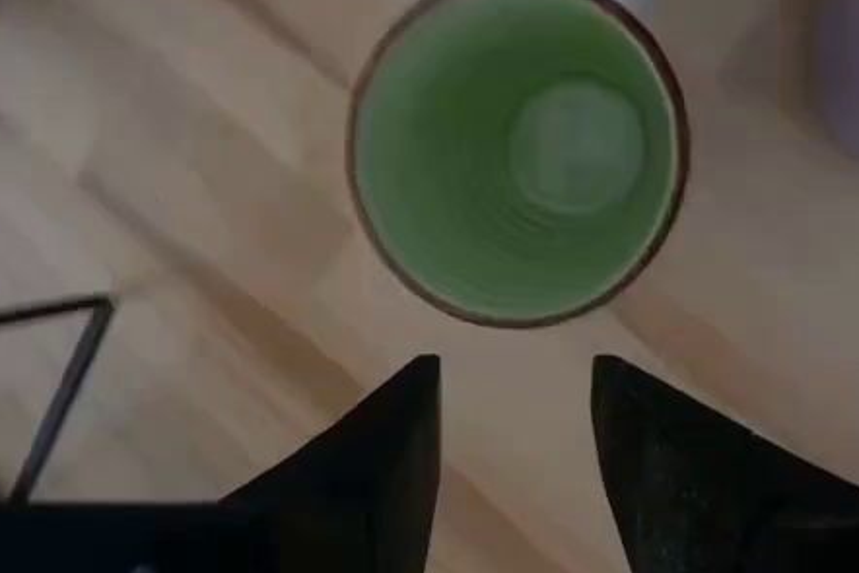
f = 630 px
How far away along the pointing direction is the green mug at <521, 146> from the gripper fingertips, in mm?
161 millimeters.
